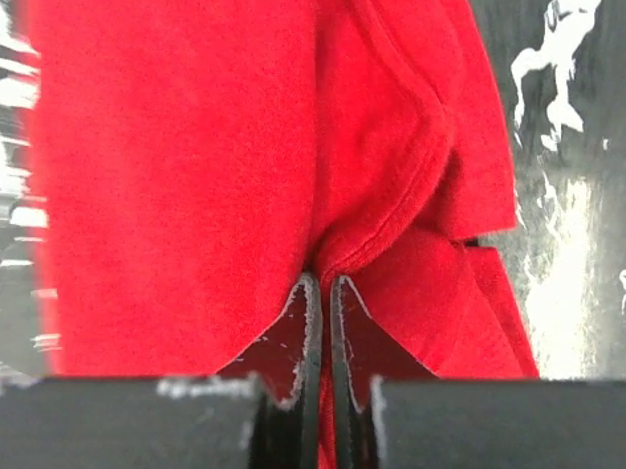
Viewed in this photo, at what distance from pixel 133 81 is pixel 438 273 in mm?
122

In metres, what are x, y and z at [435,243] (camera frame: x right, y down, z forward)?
(0.043, 0.003, 0.180)

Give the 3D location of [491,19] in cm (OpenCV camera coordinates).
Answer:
(6.2, -7.5, 17.6)

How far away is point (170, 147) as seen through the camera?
0.176 m

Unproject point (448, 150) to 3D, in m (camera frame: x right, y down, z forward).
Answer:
(0.045, -0.028, 0.169)

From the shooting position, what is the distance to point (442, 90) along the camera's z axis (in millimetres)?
167

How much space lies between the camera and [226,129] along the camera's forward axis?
17.2 cm

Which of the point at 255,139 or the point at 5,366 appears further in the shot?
the point at 5,366

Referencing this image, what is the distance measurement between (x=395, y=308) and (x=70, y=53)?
0.140m

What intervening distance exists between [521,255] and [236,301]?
0.108 metres

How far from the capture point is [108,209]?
184 mm

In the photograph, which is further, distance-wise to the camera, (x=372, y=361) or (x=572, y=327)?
(x=572, y=327)

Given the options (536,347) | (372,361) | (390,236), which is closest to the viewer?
(372,361)

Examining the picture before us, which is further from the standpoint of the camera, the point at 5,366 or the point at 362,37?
the point at 5,366

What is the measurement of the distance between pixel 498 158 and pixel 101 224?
14.1 centimetres

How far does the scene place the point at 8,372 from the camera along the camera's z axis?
219 mm

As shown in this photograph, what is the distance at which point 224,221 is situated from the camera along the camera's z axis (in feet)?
0.576

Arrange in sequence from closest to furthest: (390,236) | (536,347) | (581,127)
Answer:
(390,236) → (581,127) → (536,347)

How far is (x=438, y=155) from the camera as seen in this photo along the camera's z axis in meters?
0.166

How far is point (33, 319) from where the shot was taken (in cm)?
21.3

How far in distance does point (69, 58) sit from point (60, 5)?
0.018 metres

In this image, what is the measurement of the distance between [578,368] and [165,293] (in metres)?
0.163

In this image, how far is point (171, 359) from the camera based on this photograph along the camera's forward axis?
188 millimetres
